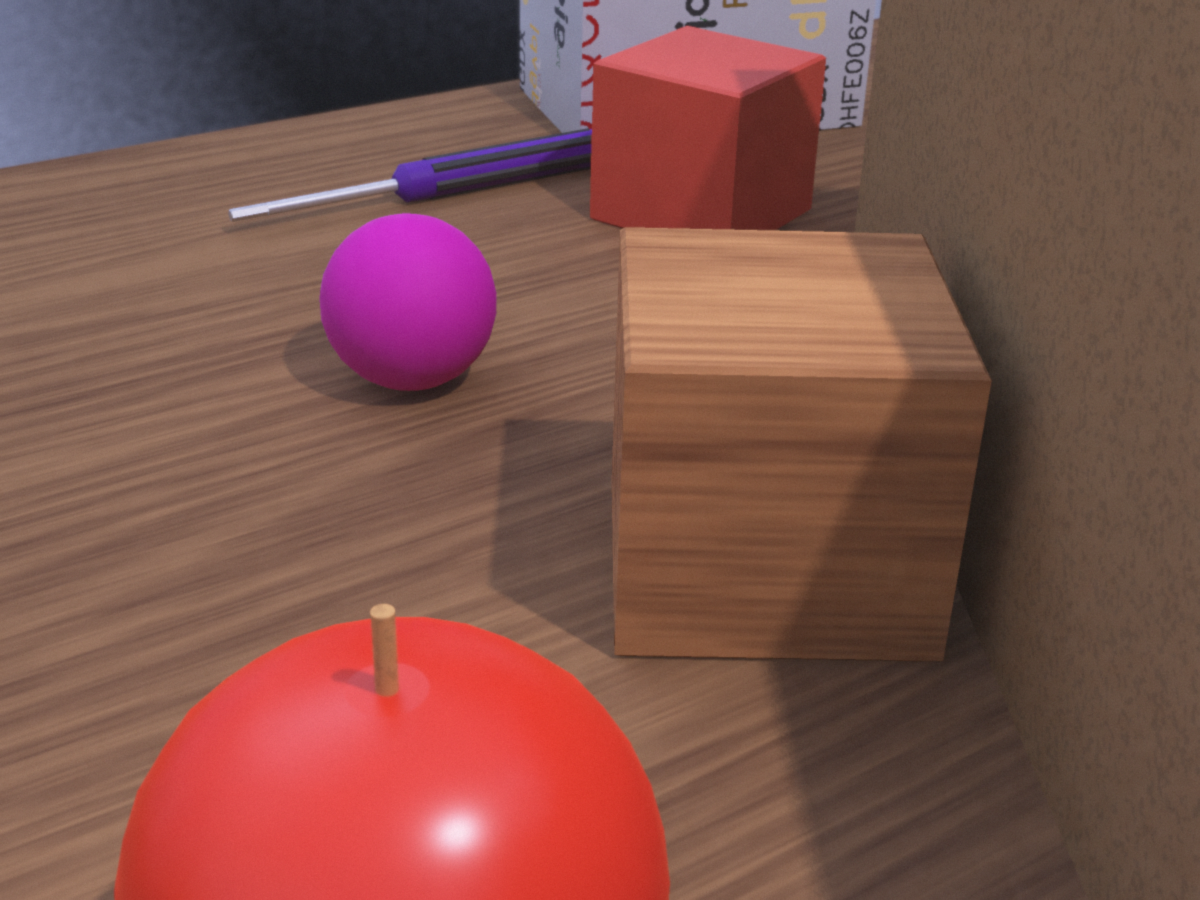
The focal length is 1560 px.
Say whether the ball at pixel (408, 302) is located less than 25 centimeters from the camera that shot this. -> no
Say whether the spot at (1020, 537) is located less than 31 centimeters from the camera that shot this. -> yes
Say whether the screwdriver at pixel (456, 173) is located less than 30 centimeters from the camera that shot this. -> no
Say whether the cube at pixel (789, 445) is located less than 20 centimeters from the camera that shot this. -> no
